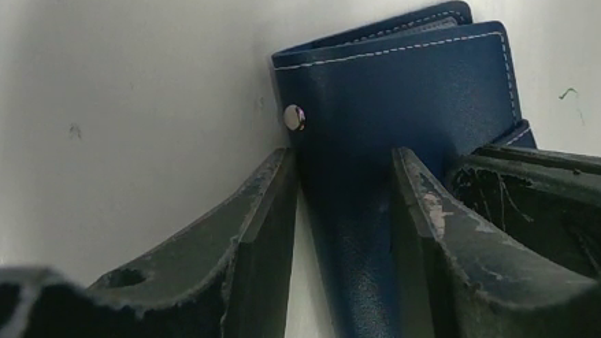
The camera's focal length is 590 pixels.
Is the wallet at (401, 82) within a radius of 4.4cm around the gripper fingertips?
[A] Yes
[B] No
[A]
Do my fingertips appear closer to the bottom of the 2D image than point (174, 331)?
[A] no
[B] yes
[A]
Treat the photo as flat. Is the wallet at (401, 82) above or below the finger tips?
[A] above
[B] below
[A]
